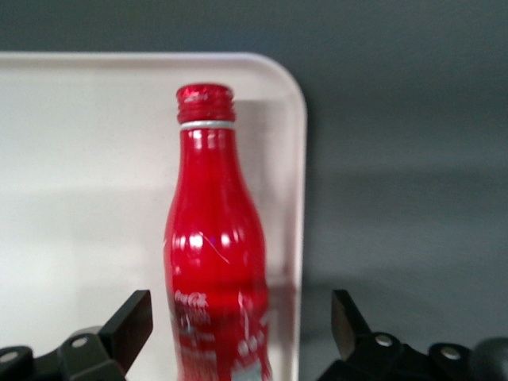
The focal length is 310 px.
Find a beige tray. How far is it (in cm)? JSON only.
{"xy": [79, 175], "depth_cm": 18.4}
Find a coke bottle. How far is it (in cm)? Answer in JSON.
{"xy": [215, 254], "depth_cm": 13.8}
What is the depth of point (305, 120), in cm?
17.4
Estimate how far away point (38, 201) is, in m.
0.19
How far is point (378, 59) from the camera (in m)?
0.17
